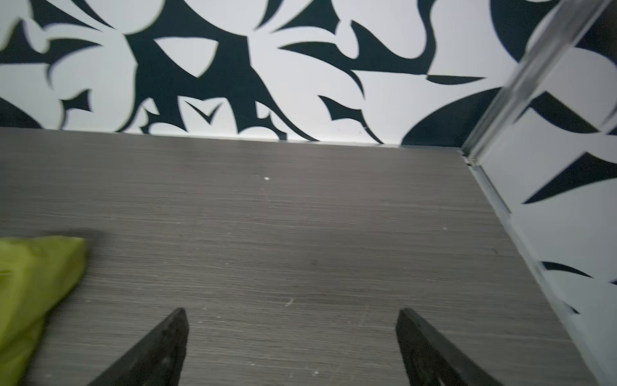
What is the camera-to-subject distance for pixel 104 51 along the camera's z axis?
0.42m

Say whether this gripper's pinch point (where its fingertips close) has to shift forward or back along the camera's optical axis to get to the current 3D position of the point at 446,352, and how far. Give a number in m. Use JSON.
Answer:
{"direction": "back", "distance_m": 0.022}

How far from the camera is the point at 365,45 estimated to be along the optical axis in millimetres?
378

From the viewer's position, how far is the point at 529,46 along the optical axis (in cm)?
35.8

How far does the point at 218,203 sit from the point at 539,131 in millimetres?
558

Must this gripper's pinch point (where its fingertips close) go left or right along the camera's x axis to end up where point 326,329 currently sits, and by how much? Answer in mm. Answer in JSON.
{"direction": "right", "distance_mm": 38}

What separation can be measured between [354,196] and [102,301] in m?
0.39

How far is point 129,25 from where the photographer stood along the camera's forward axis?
1.264 ft

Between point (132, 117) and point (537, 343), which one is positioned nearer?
point (537, 343)

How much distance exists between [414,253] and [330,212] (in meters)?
0.14

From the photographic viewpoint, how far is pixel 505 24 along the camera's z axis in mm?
342

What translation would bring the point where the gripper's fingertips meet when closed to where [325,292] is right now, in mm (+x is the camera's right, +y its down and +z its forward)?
(39, 70, 189)

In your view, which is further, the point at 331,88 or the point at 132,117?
the point at 132,117

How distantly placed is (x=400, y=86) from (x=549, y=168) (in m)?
0.27

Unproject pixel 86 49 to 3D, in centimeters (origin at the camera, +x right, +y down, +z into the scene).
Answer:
(-40.3, -26.4, 41.7)

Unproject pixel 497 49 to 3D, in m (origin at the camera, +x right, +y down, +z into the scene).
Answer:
(0.341, -0.229, 0.364)

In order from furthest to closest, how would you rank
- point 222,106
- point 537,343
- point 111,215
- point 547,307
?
1. point 222,106
2. point 111,215
3. point 547,307
4. point 537,343

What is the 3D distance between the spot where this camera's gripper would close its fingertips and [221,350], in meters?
0.21

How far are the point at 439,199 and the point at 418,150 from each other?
0.13 meters

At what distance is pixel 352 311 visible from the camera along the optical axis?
269mm

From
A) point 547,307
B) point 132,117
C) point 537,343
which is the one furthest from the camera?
point 132,117

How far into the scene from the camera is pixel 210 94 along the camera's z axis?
0.46 metres

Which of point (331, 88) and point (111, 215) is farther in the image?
point (331, 88)

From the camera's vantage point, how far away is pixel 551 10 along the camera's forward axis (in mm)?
327

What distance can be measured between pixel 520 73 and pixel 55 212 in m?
0.83

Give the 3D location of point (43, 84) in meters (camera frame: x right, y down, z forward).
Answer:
(-0.548, -0.227, 0.470)

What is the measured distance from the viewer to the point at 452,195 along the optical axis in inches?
15.09
